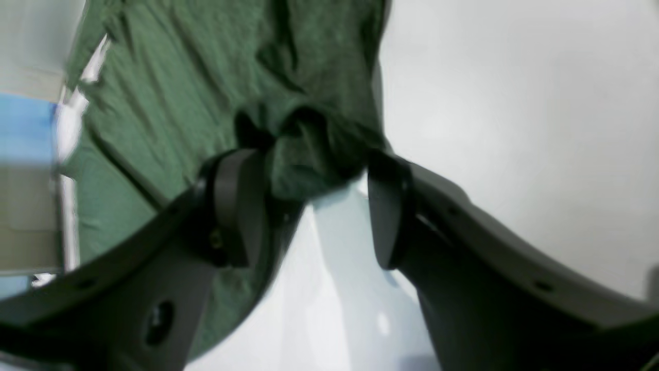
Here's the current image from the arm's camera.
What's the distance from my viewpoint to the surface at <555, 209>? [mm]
86 millimetres.
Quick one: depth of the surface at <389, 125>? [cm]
12.0 centimetres.
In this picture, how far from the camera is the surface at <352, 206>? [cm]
13.5 centimetres.
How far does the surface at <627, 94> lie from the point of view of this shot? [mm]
76 millimetres.
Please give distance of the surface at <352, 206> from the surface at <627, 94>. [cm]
9.8 centimetres.
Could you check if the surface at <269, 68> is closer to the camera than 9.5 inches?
Yes.
